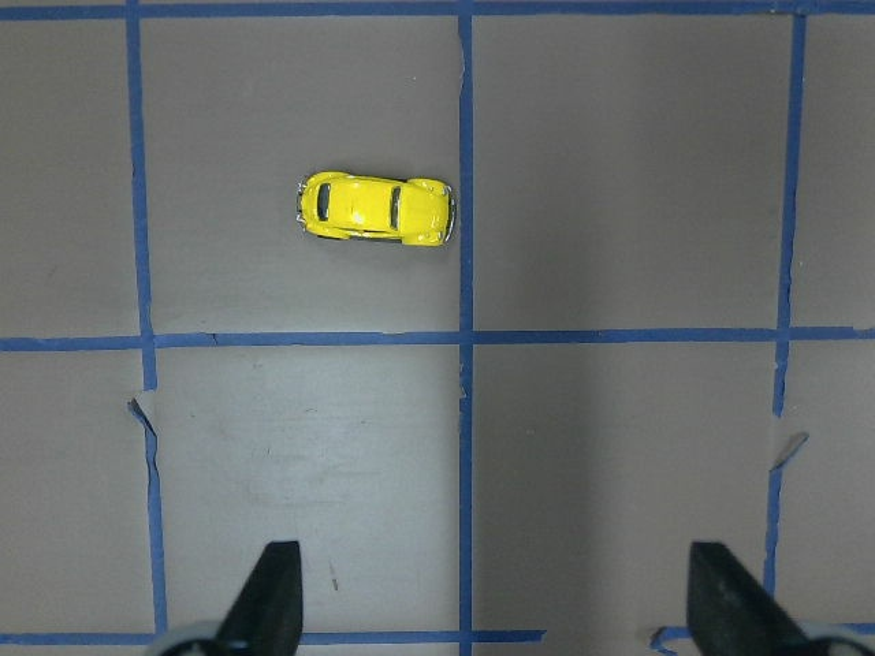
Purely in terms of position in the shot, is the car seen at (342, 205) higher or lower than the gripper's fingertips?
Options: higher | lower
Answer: higher
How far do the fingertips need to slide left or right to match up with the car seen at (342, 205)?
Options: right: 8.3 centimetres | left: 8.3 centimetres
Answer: left: 8.3 centimetres
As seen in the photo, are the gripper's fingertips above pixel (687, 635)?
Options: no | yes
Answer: yes
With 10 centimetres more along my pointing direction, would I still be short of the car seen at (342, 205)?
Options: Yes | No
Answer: Yes
